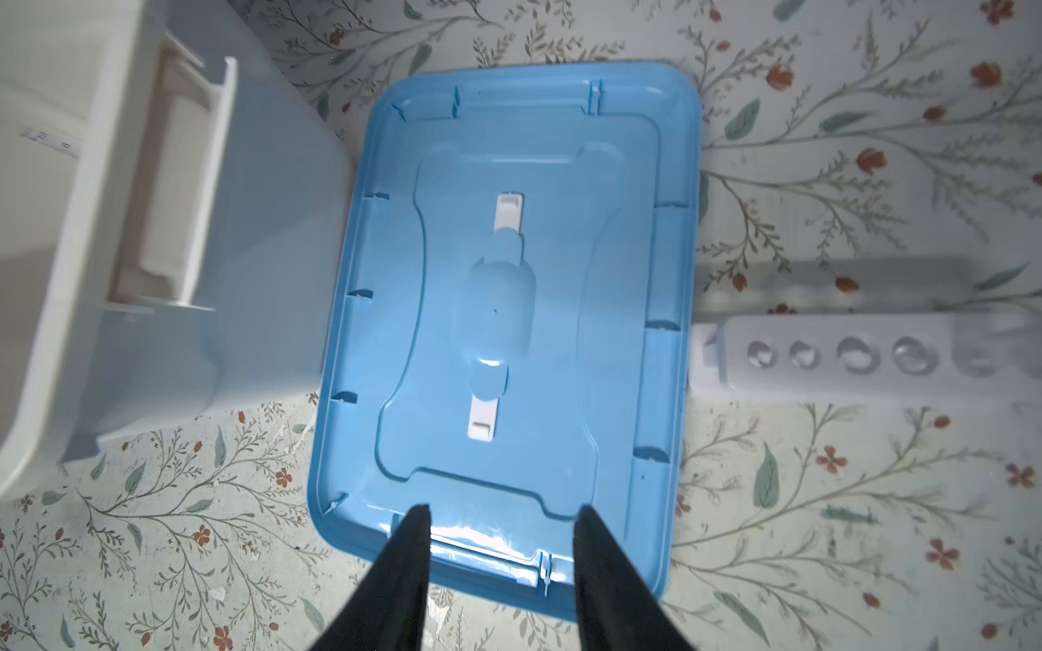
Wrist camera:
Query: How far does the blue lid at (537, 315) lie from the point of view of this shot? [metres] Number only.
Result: 0.25
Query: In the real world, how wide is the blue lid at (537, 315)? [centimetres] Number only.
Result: 26
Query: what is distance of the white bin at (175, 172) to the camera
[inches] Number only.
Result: 6
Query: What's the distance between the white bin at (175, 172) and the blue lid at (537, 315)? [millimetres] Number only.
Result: 196
